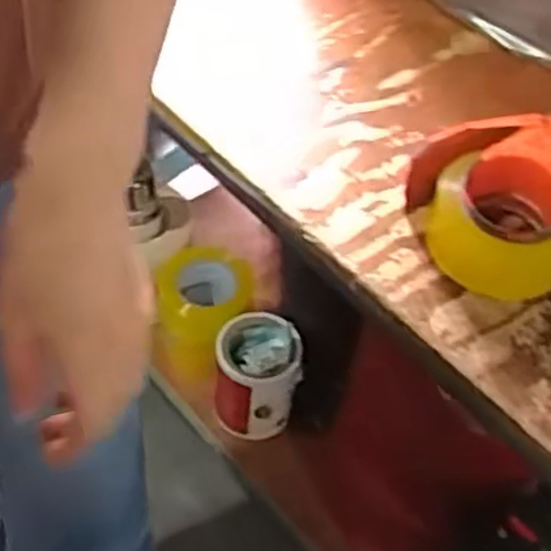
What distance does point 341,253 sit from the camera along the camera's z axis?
669 mm

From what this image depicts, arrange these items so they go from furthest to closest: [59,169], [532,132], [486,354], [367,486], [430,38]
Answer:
[367,486], [430,38], [532,132], [486,354], [59,169]

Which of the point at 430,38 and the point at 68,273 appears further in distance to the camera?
the point at 430,38

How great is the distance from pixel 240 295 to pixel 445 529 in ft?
1.333

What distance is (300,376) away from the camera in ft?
3.563

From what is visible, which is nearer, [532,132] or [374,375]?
[532,132]

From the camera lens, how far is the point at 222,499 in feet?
3.867

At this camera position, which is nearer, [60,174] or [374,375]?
[60,174]

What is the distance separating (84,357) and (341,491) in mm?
730

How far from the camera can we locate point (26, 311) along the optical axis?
375 millimetres

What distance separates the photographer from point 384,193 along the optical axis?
0.701m

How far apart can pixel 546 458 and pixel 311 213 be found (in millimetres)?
261

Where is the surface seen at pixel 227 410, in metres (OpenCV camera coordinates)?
(-0.063, 0.179, 1.124)

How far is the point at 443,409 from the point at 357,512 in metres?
0.283

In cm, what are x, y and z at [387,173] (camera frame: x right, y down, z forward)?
(9.4, -8.6, 72.2)

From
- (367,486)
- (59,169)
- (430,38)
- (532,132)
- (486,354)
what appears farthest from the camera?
(367,486)

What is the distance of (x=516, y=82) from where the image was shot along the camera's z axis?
879mm

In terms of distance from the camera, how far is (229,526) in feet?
3.816

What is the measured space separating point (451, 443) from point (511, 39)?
40.0cm

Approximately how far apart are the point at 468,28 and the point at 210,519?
2.369 ft

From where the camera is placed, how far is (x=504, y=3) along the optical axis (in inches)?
32.91

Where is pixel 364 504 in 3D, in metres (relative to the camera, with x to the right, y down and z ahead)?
(0.108, 0.277, 1.021)

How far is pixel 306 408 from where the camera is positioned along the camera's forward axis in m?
1.093
